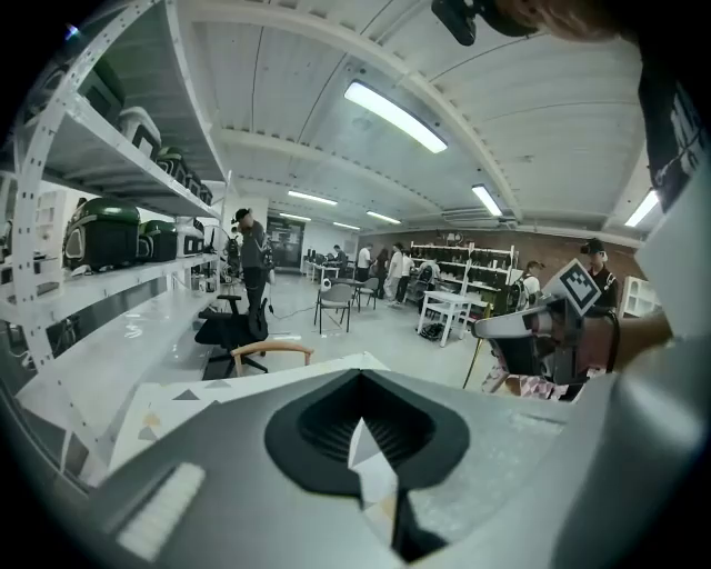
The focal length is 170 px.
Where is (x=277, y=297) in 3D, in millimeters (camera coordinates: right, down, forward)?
(-1832, 272, 3632)

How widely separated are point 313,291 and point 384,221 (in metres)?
3.05

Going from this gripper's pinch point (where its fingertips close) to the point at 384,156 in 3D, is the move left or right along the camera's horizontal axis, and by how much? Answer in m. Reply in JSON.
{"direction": "right", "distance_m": 0.442}

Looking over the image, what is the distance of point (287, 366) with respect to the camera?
1.50 m

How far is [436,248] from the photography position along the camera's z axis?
433.4cm

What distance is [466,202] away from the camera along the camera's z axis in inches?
127.79

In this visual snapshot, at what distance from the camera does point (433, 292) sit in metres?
2.79

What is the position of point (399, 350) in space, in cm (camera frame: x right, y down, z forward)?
(57.1, 88.3, 215.1)

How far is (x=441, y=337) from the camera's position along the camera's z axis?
2.69 metres

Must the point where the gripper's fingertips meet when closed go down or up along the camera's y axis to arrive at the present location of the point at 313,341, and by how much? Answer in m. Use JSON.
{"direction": "down", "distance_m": 0.677}

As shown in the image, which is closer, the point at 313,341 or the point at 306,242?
the point at 313,341

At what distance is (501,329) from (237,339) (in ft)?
4.62

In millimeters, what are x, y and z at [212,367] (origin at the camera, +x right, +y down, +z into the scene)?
(-1264, 719, 1116)

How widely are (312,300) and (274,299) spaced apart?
85.1cm

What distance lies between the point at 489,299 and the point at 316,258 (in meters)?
4.69

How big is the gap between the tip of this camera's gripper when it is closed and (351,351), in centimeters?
202.9

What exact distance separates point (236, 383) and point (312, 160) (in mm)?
3167

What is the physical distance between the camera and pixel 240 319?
1275mm

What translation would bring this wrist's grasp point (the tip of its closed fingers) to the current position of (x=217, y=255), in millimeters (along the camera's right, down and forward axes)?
(-1517, -382, 1383)

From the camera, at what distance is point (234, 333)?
3.445ft

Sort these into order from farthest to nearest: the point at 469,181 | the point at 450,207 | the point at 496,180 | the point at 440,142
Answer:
the point at 450,207, the point at 469,181, the point at 496,180, the point at 440,142

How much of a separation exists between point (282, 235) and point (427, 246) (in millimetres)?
4282

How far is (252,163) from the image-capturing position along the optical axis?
2686mm

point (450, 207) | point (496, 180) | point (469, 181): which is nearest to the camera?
point (496, 180)

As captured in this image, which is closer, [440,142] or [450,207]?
[440,142]

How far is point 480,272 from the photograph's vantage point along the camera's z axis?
11.074 feet
